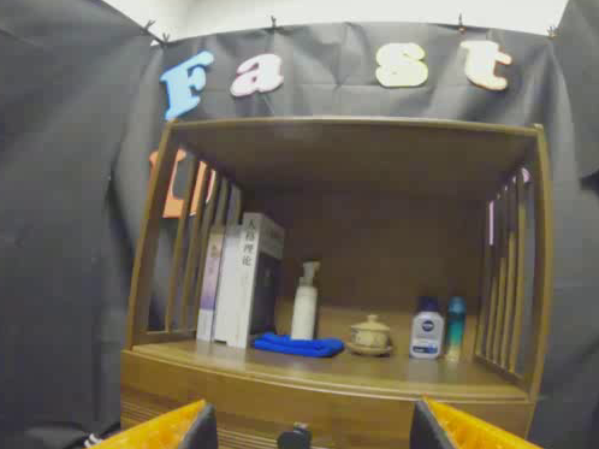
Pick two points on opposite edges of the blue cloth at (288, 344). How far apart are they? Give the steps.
Real size ≈ 15.1 cm
Opposite edges: (254, 341), (341, 349)
Apparent size = √((341 - 254)² + (349 - 341)²) = 87 px
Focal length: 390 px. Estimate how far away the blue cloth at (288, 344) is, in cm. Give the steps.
Distance = focal length · real size / apparent size = 390 · 15.1 / 87 = 67.7 cm
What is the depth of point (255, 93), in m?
1.300
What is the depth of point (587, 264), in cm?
85.2
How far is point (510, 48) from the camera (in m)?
1.082
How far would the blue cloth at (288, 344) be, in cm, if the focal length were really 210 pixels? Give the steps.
Distance = focal length · real size / apparent size = 210 · 15.1 / 87 = 36.4 cm
